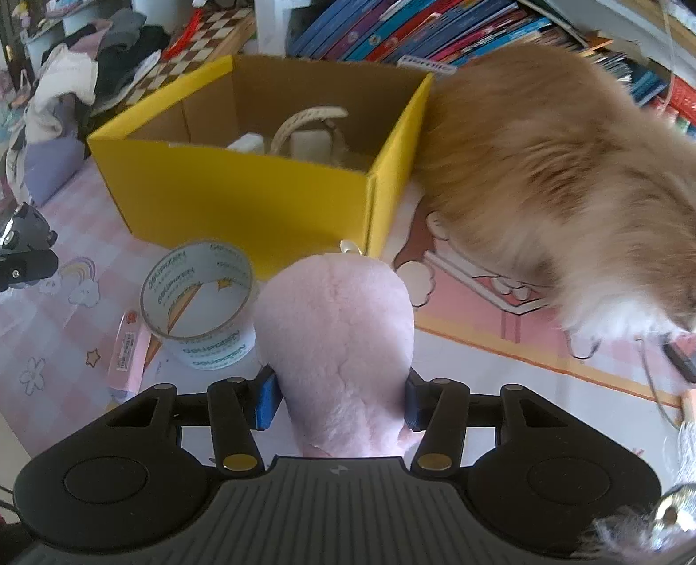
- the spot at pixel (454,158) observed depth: 0.265 m.
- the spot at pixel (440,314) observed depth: 0.243 m.
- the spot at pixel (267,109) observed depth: 0.355 m.
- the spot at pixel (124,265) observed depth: 0.257 m.
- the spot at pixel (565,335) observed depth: 0.234 m.
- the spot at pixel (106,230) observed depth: 0.285 m.
